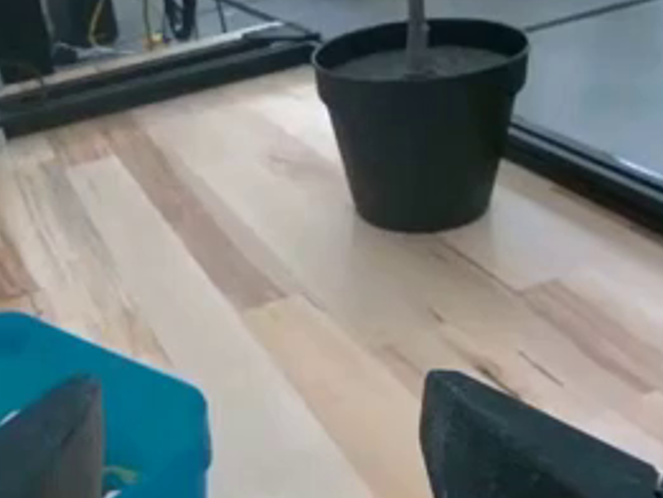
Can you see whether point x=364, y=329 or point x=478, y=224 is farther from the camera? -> Point x=478, y=224.
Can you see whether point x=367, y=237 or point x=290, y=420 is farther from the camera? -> Point x=367, y=237.
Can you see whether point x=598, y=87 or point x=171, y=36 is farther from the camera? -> Point x=598, y=87.
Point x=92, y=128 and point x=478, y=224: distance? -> 14.5 inches.
